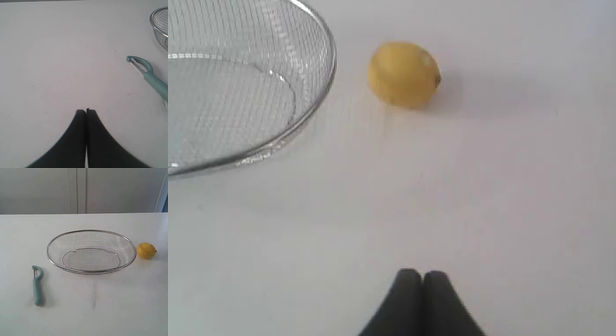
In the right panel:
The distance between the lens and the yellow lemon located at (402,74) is 0.379 meters.
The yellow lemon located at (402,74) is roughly 0.066 meters across.
